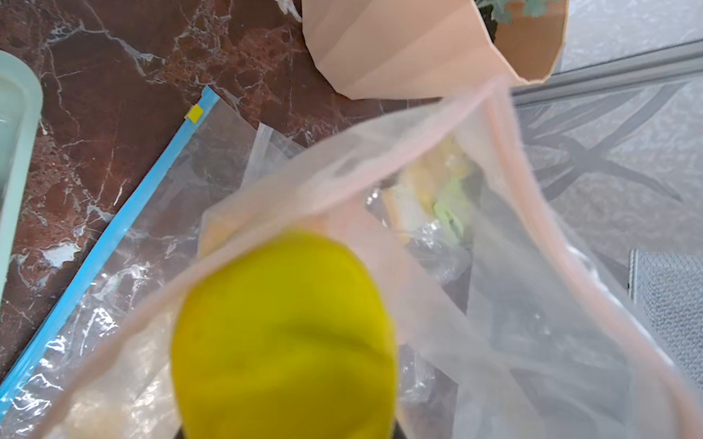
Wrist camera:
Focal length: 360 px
Question: Need depth of the spot at [357, 13] from the camera.
Answer: The spot at [357, 13] sits about 0.297 metres away.

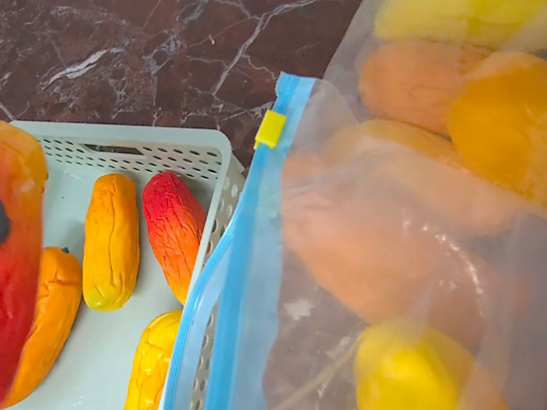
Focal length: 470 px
Question: Need depth of the spot at [178, 251] from the camera.
Answer: The spot at [178, 251] sits about 0.353 metres away.

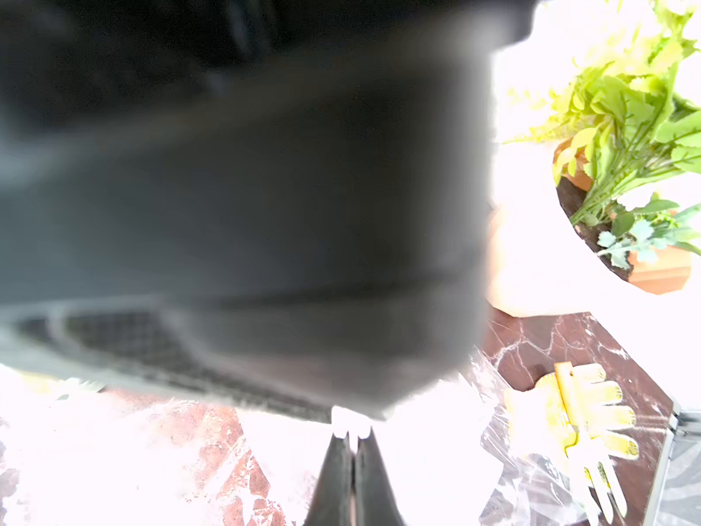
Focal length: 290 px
Question: Need depth of the spot at [534, 360] from the camera.
Answer: The spot at [534, 360] sits about 0.451 metres away.

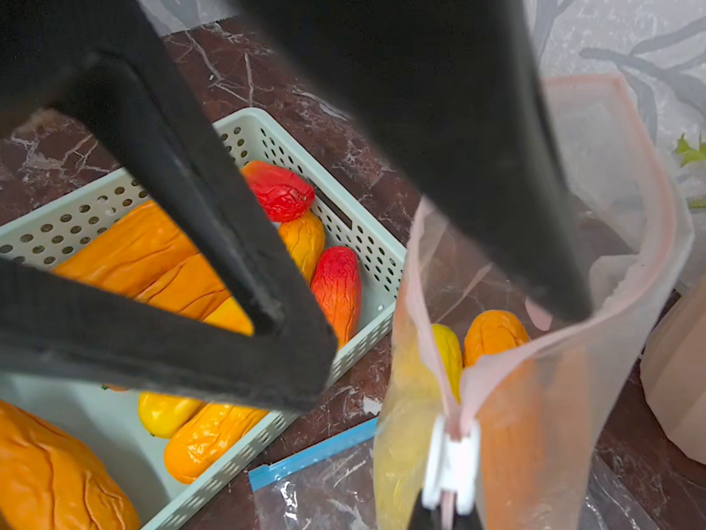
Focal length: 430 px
Question: Need depth of the spot at [50, 444] from the camera.
Answer: The spot at [50, 444] sits about 0.359 metres away.

